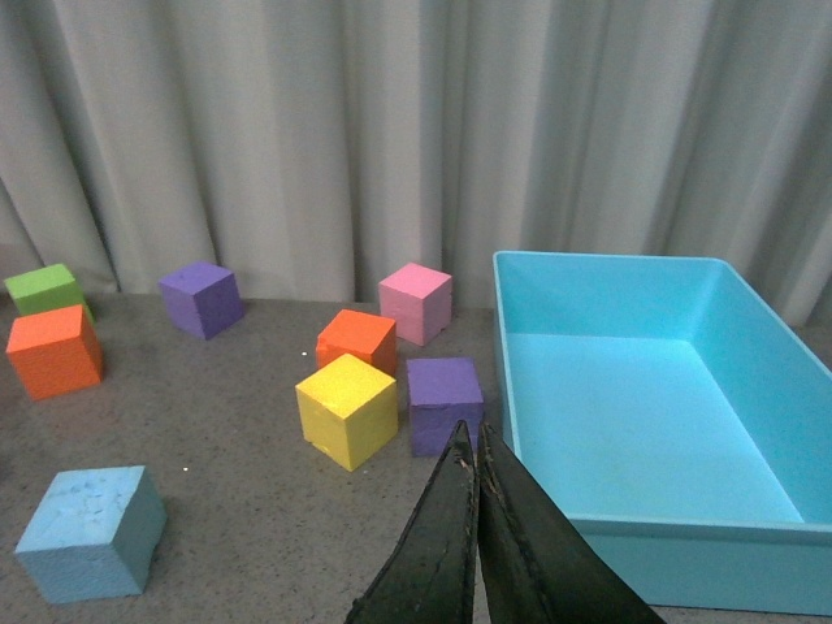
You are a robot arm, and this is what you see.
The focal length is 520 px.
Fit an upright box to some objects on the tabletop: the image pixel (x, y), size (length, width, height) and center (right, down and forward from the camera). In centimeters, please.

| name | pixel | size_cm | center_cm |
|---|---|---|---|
| light blue cube | [94, 533] | [6.0, 5.5, 6.1] | [-20.8, 15.0, 33.9] |
| yellow cube | [347, 407] | [5.8, 5.8, 6.5] | [-5.6, 8.9, 43.3] |

